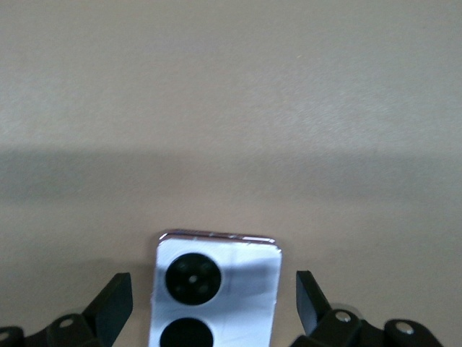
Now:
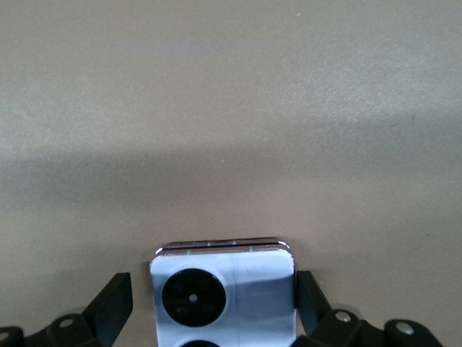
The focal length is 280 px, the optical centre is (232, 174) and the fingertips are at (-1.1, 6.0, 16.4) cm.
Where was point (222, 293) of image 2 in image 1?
[218, 276]
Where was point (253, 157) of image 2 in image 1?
[249, 167]
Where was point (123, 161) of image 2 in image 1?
[128, 159]
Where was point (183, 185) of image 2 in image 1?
[186, 184]
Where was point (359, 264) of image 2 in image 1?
[335, 263]
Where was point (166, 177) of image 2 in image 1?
[170, 176]
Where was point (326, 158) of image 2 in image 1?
[307, 175]
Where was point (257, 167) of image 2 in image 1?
[251, 175]
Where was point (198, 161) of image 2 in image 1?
[201, 165]
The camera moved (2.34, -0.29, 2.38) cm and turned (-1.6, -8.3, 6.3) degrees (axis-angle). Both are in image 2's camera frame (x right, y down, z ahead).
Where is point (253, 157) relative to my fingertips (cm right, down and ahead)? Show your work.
Same point in image 1: (249, 167)
Lens distortion: small
Without the rotation = (249, 167) rotated by (1.6, 8.3, -6.3) degrees = (289, 155)
Parallax in x = 289 − 253 = 36 px
Pixels from centre = 289 − 232 = 57 px
Depth = (focal length × move right − pixels from centre × move ahead) / parallax = (280 × 2.34 − 57 × 2.38) / 36 = (655.2 − 135.66) / 36 = 519.54 / 36 = 14.4 cm
Right of the camera = (x − centre x) × depth / focal length = (253 − 232) × 14.4 / 280 = 1.1 cm
Down from the camera = (y − centre y) × depth / focal length = (157 − 174) × 14.4 / 280 = -0.9 cm
From the fingertips = (right, down, depth) − fingertips = (1.1, -0.9, 14.4) − (-1.1, 6.0, 16.4) = (2.2, -6.9, -2.0) cm
Would closing now pinch that exact spot? no
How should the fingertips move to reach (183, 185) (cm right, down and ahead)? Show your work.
Same point in image 1: (186, 184)
Lens distortion: small
Without the rotation = (186, 184) rotated by (1.6, 8.3, -6.3) degrees = (228, 179)
Parallax in x = 228 − 183 = 45 px
Pixels from centre = 228 − 232 = -4 px
Depth = (focal length × move right − pixels from centre × move ahead) / parallax = (280 × 2.34 − (-4) × 2.38) / 45 = (655.2 − (-9.52)) / 45 = 664.72 / 45 = 14.8 cm
Right of the camera = (x − centre x) × depth / focal length = (183 − 232) × 14.8 / 280 = -2.6 cm
Down from the camera = (y − centre y) × depth / focal length = (185 − 174) × 14.8 / 280 = 0.6 cm
From the fingertips = (right, down, depth) − fingertips = (-2.6, 0.6, 14.8) − (-1.1, 6.0, 16.4) = (-1.5, -5.4, -1.6) cm
Would closing now pinch that exact spot? no
